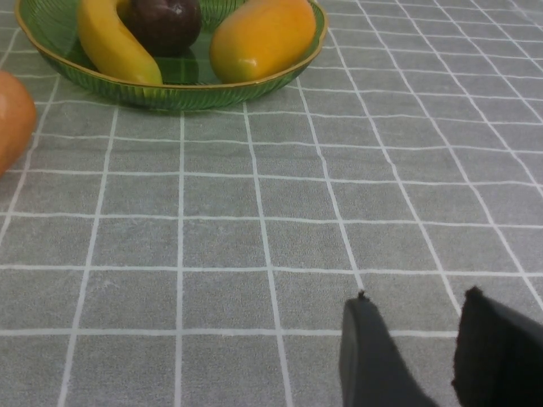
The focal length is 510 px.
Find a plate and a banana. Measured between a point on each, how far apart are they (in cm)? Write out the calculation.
Plate: pixel (191, 91), depth ≈ 35.4 cm
Banana: pixel (123, 61), depth ≈ 37.5 cm
Gap in the image plane ≈ 5.7 cm
Depth gap = 37.5 - 35.4 = 2.1 cm
Total distance = √(gap in the image plane² + depth gap²) = √(5.7² + 2.1²) = 6.1 cm
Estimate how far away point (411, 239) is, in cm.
30.5
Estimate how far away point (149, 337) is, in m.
0.245
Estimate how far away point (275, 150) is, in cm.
35.8
